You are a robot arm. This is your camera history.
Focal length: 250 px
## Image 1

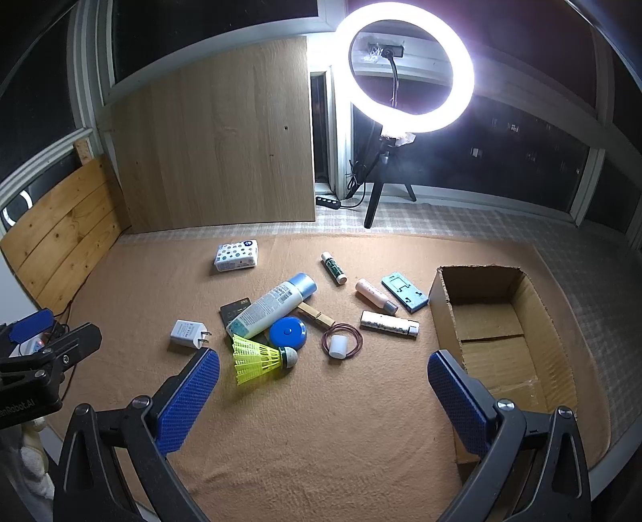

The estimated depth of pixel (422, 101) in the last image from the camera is 32.3 cm.
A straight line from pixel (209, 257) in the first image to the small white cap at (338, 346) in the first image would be 31.8 cm long.
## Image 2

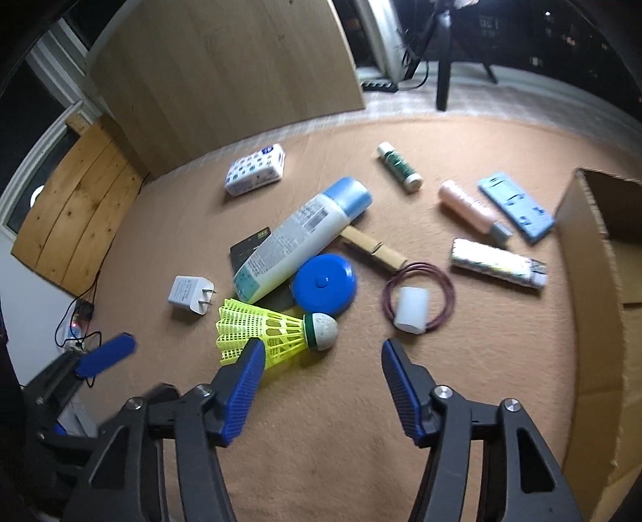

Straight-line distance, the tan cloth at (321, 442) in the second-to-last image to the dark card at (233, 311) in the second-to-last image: 22.7 cm.
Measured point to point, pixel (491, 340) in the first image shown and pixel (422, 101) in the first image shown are 40.5 cm apart.
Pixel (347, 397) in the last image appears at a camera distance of 15.6 cm.
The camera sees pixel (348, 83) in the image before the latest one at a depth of 36.5 cm.
